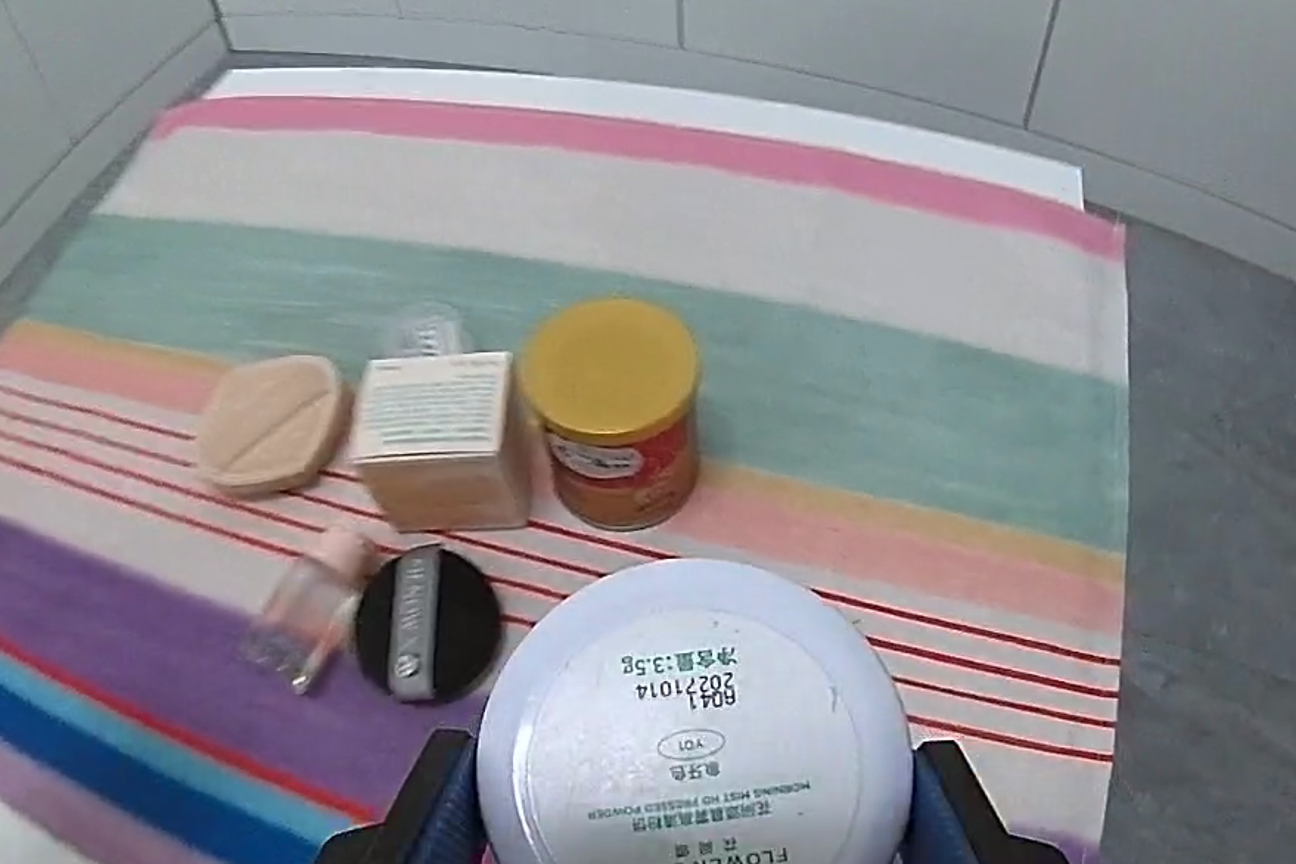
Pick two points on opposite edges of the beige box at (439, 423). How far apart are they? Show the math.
Actual span: about 6.2 cm
Edges: (436, 357), (444, 529)
Apparent span = sqrt((444 - 436)^2 + (529 - 357)^2) = 172 px
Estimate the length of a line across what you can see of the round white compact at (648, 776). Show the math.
Actual span: about 5.5 cm
Edges: (482, 806), (907, 731)
Apparent span = sqrt((907 - 482)^2 + (806 - 731)^2) = 432 px
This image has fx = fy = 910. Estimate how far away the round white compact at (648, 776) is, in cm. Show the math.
Depth = focal length * actual span / apparent span = 910 * 5.5 / 432 = 11.6 cm
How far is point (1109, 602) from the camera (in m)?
0.31
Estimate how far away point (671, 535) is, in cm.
32.9
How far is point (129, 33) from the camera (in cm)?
114.9
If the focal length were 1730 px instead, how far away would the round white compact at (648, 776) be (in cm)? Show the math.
Depth = focal length * actual span / apparent span = 1730 * 5.5 / 432 = 22.0 cm
